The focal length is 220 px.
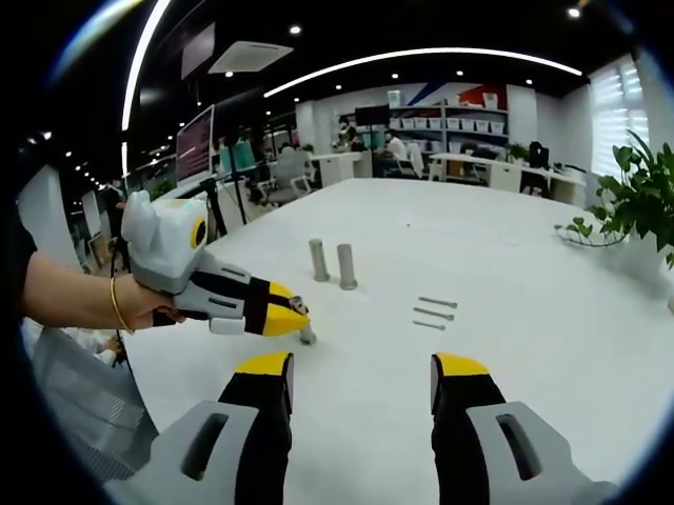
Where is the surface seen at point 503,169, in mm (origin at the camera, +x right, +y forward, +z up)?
(1811, 2043, 1035)

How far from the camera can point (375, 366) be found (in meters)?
0.201

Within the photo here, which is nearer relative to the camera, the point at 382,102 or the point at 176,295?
the point at 176,295

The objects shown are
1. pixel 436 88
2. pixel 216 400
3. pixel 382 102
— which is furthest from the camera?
pixel 382 102

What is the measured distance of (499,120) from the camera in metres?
3.315

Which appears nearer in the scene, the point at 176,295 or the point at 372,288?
the point at 176,295

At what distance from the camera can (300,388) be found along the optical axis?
183mm

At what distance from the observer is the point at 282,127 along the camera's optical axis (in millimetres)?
5263

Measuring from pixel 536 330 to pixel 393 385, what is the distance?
193 millimetres

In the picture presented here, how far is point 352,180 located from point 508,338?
1.049 m

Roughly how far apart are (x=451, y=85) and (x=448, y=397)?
5.811 meters

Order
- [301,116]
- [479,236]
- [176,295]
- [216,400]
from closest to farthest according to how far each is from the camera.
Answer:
[176,295]
[216,400]
[479,236]
[301,116]

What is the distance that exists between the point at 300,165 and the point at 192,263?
9.386 feet

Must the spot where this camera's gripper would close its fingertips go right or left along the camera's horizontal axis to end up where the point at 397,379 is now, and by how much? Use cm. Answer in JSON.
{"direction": "right", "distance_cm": 4.0}

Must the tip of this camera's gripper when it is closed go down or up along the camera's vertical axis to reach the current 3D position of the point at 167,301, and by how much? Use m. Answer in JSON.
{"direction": "up", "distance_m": 0.025}

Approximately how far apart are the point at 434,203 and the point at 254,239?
53.5 centimetres

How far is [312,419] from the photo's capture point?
0.154 metres

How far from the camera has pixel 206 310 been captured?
0.150 metres

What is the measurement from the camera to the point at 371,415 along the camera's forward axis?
15.5cm

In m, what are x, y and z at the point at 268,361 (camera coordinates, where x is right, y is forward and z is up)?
(-0.038, 0.090, -0.048)

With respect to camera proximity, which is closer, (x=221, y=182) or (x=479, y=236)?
(x=479, y=236)

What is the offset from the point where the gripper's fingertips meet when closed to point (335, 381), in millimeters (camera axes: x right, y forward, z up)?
(-19, 64, -57)

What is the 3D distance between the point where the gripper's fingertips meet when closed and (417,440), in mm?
98

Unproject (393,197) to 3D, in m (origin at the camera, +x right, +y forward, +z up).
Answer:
(0.146, 0.744, 0.207)

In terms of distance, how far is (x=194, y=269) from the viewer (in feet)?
0.554

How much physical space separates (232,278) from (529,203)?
0.951m

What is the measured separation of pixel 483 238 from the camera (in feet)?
1.371
